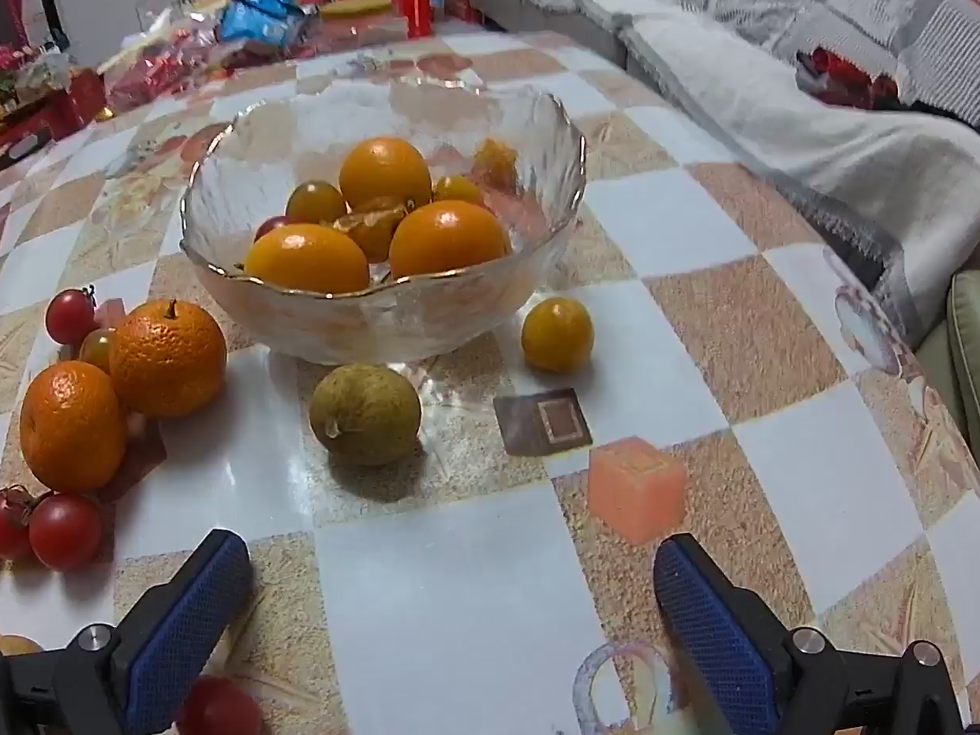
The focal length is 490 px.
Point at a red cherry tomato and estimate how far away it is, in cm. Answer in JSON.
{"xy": [218, 719], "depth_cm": 7.7}
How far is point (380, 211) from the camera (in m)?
0.14
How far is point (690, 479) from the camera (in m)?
0.12
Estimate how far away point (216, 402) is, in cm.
13.8
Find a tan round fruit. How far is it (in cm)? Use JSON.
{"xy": [363, 413], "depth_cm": 11.0}
